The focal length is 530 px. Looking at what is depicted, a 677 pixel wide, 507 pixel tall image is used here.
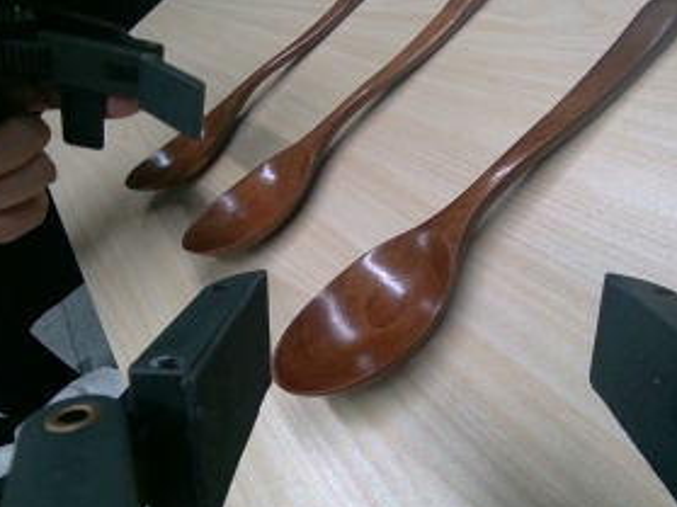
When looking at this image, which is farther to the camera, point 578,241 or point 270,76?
point 270,76

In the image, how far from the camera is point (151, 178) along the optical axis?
0.947 feet

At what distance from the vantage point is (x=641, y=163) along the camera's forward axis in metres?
0.150

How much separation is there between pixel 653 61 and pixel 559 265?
0.273 feet

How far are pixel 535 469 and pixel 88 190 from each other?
0.340 m

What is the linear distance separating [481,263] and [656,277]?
4.9 centimetres

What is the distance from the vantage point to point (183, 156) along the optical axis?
0.961ft

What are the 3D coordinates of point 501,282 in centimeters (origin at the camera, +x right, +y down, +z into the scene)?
(4.9, 0.9, 15.4)

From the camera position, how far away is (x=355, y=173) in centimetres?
22.3

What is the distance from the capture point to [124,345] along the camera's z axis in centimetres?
23.9

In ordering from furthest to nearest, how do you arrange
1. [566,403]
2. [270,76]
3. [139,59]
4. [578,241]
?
[270,76] → [139,59] → [578,241] → [566,403]

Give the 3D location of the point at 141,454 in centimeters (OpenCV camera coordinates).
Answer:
(-2.3, 2.3, 6.2)

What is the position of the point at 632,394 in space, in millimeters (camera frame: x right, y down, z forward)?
(48, 23, 81)

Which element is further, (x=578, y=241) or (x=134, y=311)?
(x=134, y=311)

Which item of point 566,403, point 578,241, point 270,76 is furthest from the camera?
point 270,76

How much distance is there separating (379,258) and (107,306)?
160 mm

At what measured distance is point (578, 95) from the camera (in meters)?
0.170

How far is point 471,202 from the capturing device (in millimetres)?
162

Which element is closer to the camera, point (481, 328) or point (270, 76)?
point (481, 328)

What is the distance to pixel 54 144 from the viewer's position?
1.543 feet

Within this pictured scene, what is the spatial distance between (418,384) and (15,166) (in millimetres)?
211

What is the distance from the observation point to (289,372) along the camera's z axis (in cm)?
15.6

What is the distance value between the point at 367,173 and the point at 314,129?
0.135ft
